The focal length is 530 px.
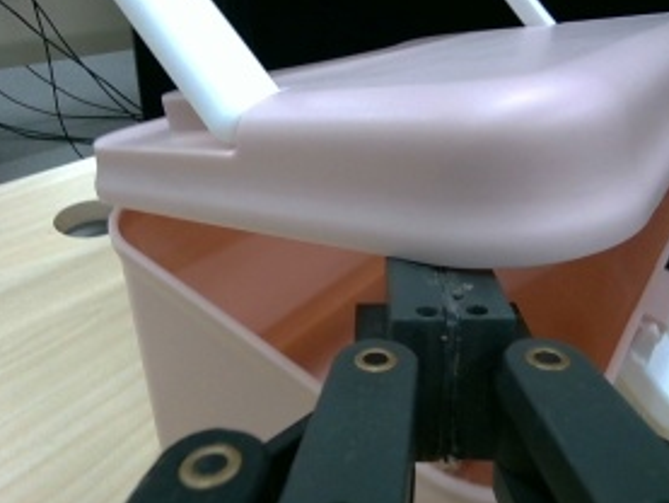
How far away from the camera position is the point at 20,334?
29.9 cm

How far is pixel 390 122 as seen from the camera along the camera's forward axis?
0.09 meters

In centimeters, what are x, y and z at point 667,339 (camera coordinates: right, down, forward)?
(11.3, 3.0, 16.8)

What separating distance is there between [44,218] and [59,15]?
128.5 centimetres

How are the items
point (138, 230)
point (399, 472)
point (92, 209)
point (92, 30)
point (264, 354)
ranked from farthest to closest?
point (92, 30) > point (92, 209) > point (138, 230) > point (264, 354) > point (399, 472)

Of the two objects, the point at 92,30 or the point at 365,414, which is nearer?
the point at 365,414

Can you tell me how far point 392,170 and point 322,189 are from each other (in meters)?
0.02

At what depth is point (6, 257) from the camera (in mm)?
348

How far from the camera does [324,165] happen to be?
100 millimetres

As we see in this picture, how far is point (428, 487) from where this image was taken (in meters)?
0.09

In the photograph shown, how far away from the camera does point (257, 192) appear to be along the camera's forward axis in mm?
121

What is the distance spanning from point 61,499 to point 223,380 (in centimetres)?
13.1

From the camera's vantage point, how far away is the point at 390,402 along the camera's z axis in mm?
61

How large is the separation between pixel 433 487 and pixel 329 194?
56 millimetres

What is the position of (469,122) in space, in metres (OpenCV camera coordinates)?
(0.022, -0.021, 0.082)

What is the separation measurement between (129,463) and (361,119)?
0.21 m

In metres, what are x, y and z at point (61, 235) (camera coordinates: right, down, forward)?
(-0.182, -0.011, 0.371)

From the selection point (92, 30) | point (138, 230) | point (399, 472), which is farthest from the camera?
point (92, 30)

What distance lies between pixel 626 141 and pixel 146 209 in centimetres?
14.0

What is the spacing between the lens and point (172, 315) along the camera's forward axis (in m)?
0.16

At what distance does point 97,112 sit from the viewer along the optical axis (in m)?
1.89

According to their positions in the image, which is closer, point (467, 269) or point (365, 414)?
point (365, 414)
